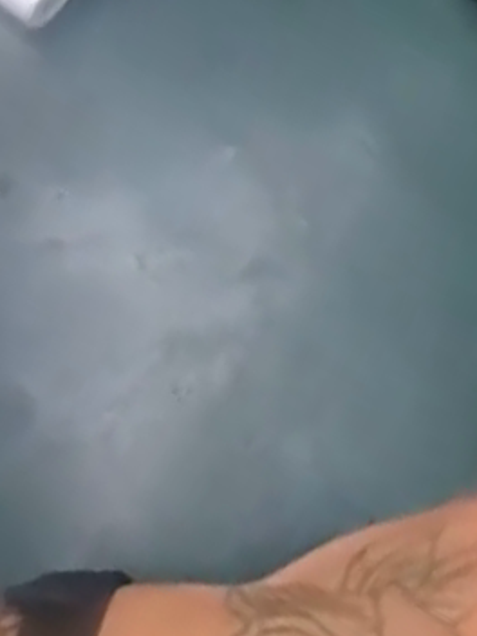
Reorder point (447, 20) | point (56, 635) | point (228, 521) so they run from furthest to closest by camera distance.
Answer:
point (447, 20) > point (228, 521) > point (56, 635)

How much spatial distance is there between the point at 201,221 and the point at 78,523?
0.104 metres

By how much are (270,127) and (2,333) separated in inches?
4.49

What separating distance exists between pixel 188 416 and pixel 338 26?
149 mm

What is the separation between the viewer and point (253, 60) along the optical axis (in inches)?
15.20

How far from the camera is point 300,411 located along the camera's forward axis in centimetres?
35.8

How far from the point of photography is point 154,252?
0.371 metres

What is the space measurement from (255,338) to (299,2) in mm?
126

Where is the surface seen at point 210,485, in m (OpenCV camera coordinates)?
(-0.009, 0.052, 0.356)

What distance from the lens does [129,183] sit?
1.239ft

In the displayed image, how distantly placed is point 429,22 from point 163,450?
0.580 feet

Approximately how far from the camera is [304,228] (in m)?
0.368

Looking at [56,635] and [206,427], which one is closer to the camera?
[56,635]

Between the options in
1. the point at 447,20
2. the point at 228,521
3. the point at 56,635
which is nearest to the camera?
the point at 56,635

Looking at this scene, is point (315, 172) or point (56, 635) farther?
point (315, 172)

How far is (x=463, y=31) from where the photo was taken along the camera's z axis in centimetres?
38.6

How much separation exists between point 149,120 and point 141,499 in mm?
128

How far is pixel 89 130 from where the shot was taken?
384 millimetres

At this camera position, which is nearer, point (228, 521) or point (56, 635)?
point (56, 635)

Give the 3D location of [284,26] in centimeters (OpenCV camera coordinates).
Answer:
(1.7, -10.5, 39.0)

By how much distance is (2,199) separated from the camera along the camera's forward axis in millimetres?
376

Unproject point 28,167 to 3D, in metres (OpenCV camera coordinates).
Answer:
(-0.073, -0.052, 0.380)

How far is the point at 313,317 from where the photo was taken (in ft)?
1.189
